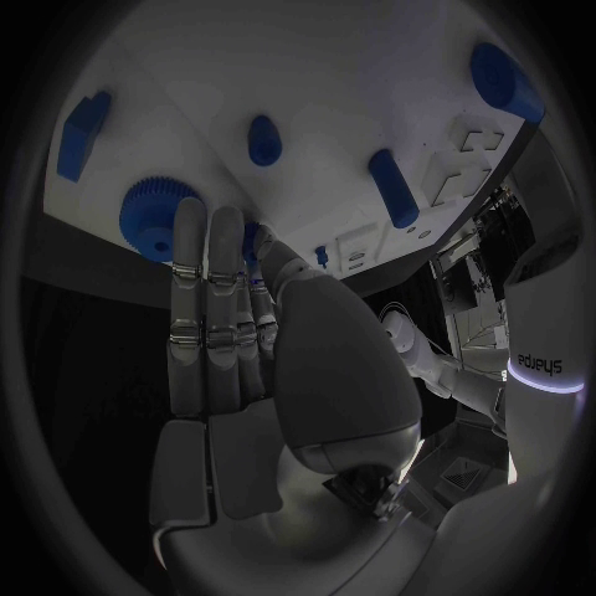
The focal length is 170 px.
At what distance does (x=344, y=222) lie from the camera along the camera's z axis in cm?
16.5

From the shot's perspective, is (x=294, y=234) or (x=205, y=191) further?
(x=294, y=234)

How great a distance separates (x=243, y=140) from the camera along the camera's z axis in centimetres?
6.0

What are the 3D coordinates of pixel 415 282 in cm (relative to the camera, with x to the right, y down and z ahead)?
(104.3, -10.0, 121.0)

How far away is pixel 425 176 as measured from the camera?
0.365 feet

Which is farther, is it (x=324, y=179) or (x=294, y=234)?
(x=294, y=234)

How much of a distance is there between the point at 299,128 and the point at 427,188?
0.446ft

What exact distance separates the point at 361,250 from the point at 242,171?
185 mm

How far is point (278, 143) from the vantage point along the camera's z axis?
5.3 cm

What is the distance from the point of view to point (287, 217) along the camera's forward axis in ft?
0.393

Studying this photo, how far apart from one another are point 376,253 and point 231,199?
0.227 metres

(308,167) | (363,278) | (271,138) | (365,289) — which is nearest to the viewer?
(271,138)

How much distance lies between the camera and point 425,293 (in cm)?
116.0

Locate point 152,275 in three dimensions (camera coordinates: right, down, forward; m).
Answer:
(-0.166, -0.021, 0.152)

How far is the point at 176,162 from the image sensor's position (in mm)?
66

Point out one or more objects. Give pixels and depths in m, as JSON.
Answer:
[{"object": "blue gear", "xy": [152, 215], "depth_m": 0.075}]

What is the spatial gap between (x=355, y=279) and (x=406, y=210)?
1.082 ft

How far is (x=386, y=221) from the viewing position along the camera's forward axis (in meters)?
0.175
